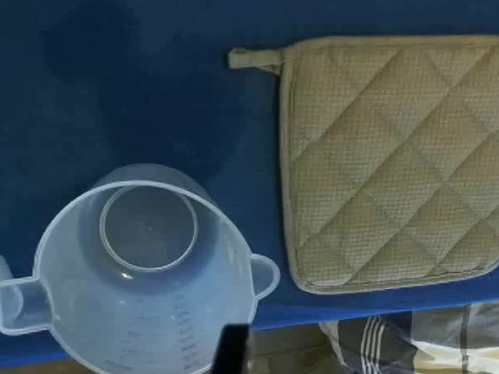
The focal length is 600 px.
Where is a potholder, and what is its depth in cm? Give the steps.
Location: (405, 107)
Edges: (378, 37), (406, 286)
Size in the image = sqrt((406 - 378)^2 + (286 - 37)^2) = 251 px
Physical size: about 21.2 cm
Depth = focal length * physical size / size in the image = 600 * 21.2 / 251 = 50.7 cm
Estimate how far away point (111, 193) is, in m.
0.46
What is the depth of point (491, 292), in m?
0.58
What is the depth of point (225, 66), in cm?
43.7
